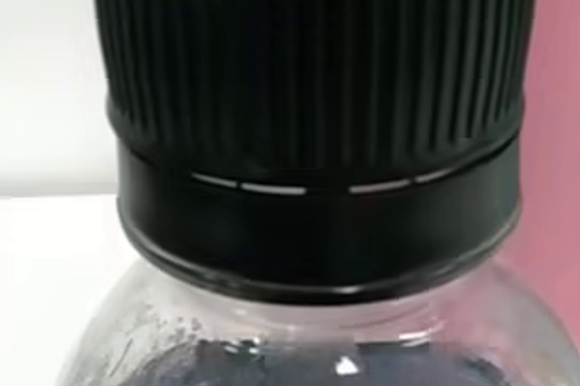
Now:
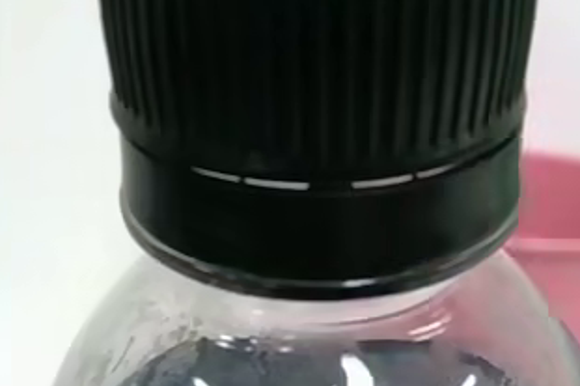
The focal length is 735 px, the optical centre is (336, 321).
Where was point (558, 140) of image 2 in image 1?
out of view
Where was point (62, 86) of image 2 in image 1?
out of view
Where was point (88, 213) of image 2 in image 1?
out of view
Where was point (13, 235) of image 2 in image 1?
out of view
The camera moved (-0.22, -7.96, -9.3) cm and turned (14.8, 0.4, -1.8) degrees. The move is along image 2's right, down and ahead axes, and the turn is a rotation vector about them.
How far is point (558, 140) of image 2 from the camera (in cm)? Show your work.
Match in image 1: out of view, so can't triangulate
Estimated depth ≈ 42.0 cm
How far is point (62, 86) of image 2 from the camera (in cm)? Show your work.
Match in image 1: out of view, so can't triangulate
Estimated depth ≈ 40.2 cm
